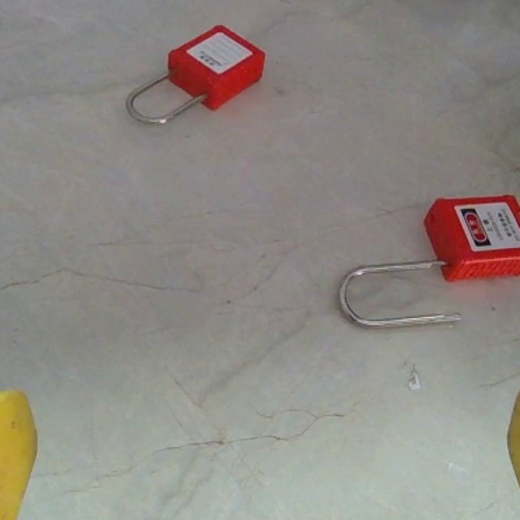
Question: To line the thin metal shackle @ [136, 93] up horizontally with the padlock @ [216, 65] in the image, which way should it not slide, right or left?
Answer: left

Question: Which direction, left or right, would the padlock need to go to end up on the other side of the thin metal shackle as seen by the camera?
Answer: left

